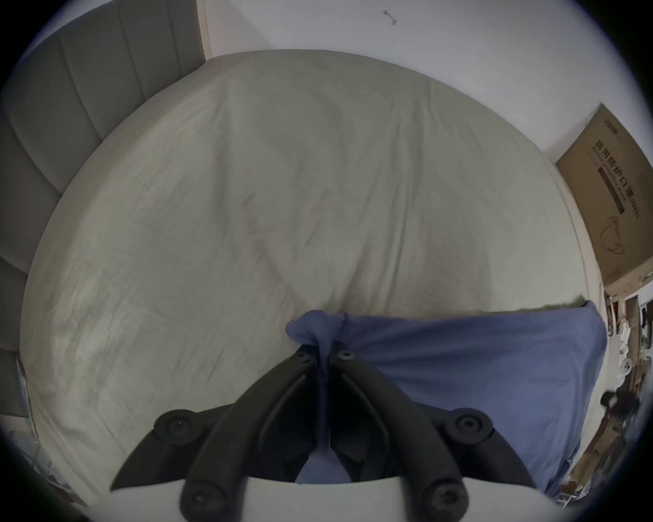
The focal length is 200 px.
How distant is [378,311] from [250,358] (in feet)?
0.273

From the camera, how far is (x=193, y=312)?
10.9 centimetres

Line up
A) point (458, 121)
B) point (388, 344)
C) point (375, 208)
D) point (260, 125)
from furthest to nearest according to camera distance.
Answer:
point (458, 121)
point (260, 125)
point (375, 208)
point (388, 344)

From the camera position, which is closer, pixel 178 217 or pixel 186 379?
pixel 186 379

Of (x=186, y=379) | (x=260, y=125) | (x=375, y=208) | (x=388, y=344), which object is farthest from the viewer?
(x=260, y=125)

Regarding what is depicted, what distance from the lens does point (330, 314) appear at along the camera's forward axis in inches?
4.66

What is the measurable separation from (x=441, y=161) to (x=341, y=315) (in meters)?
0.205

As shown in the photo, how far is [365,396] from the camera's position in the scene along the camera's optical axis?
0.064 meters

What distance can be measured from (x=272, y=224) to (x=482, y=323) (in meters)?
0.184

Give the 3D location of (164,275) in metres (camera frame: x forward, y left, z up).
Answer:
(0.114, 0.115, -0.010)

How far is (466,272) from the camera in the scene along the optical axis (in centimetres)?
14.1

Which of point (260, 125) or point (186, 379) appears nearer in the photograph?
point (186, 379)

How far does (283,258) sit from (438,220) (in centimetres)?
13.2

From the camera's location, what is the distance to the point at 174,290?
0.366 feet

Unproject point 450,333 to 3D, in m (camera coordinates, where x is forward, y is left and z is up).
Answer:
(0.131, -0.095, -0.056)

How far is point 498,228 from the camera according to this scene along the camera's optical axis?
0.168 m

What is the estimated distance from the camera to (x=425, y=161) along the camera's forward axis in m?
0.186

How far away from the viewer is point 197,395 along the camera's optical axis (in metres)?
0.090

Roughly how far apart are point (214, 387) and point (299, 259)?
3.85 inches

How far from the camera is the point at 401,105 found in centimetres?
24.3

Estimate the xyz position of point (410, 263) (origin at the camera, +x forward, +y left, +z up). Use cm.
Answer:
(13.8, -6.0, -0.2)

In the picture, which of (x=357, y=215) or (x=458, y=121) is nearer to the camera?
(x=357, y=215)

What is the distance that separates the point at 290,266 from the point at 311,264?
0.013 m
